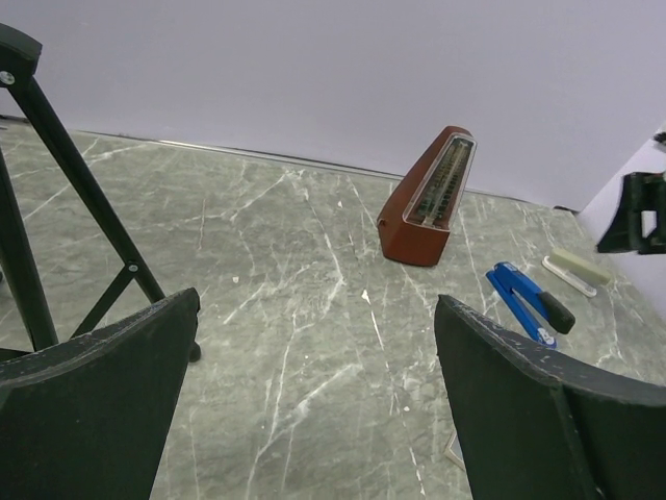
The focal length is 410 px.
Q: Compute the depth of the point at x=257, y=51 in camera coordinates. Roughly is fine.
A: 0.63 m, roughly.
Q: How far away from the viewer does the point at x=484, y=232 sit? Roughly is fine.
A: Roughly 0.77 m.
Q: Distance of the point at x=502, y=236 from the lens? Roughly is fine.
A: I'd estimate 0.78 m.
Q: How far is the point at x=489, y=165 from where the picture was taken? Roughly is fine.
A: Somewhere near 0.85 m.
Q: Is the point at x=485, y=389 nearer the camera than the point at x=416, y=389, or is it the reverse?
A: The point at x=485, y=389 is closer to the camera.
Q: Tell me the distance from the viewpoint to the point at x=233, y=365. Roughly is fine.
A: 0.44 m from the camera.
